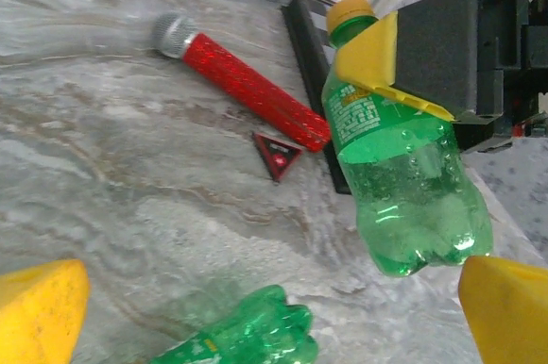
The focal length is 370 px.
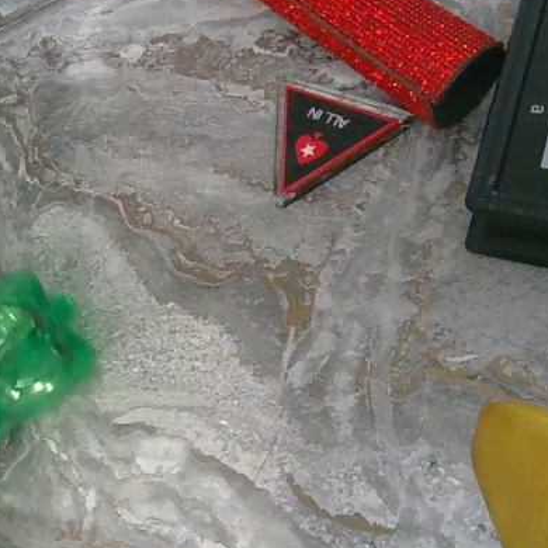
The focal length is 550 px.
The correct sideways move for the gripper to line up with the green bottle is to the left.
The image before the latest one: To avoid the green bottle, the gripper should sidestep left.
